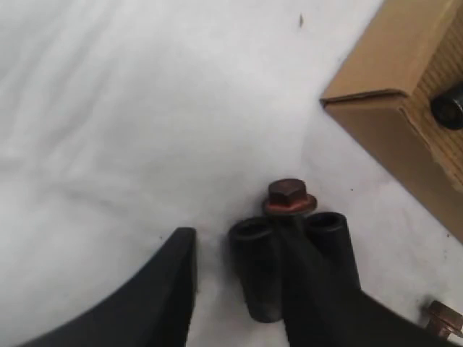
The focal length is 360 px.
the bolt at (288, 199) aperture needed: 1.8 cm
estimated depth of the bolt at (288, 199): 13.0 cm
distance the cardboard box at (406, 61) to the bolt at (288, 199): 6.0 cm
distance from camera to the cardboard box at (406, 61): 11.7 cm
